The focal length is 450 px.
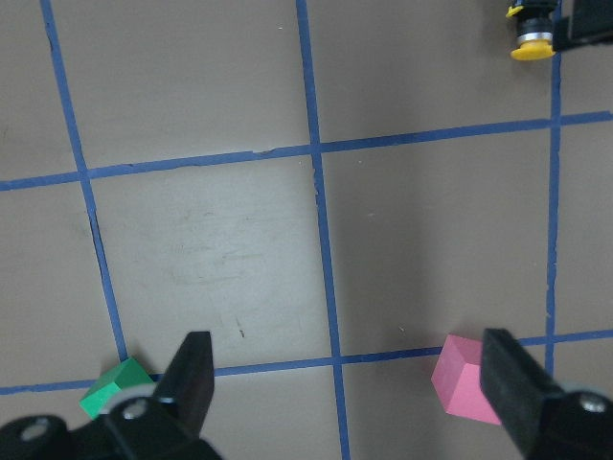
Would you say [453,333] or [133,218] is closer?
[133,218]

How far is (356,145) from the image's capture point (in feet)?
1.460

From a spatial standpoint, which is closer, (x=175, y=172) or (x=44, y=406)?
(x=175, y=172)

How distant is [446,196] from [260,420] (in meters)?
0.328

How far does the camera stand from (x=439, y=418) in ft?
1.701

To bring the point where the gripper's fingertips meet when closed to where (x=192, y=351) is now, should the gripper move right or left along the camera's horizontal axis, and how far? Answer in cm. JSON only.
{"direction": "left", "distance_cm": 4.6}

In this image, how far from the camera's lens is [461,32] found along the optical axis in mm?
422

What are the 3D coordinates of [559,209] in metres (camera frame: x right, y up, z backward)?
(0.253, 0.020, -0.461)

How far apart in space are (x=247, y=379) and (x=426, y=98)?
1.173ft

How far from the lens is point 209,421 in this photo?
0.519 meters

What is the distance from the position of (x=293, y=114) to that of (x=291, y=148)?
32 mm

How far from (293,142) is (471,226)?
203 millimetres

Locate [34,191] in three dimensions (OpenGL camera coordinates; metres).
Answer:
(-0.285, 0.038, -0.455)

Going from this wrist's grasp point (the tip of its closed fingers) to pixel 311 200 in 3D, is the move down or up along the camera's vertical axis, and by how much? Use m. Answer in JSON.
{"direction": "up", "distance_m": 0.067}

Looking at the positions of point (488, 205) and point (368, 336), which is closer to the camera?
point (488, 205)

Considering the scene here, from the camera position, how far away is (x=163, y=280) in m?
0.478

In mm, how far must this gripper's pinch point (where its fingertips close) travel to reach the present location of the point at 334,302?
328

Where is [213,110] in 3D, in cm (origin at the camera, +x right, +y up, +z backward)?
(-9.9, 11.5, -43.7)

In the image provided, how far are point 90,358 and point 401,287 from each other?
354 millimetres

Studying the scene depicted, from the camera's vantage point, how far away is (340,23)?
1.374 ft

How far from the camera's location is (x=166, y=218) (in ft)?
1.517

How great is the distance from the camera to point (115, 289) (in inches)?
18.92

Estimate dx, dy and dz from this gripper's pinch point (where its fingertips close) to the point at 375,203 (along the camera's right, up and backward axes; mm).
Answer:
(52, 64, -300)

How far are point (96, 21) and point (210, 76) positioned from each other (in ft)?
0.378

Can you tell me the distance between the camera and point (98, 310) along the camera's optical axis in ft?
1.594
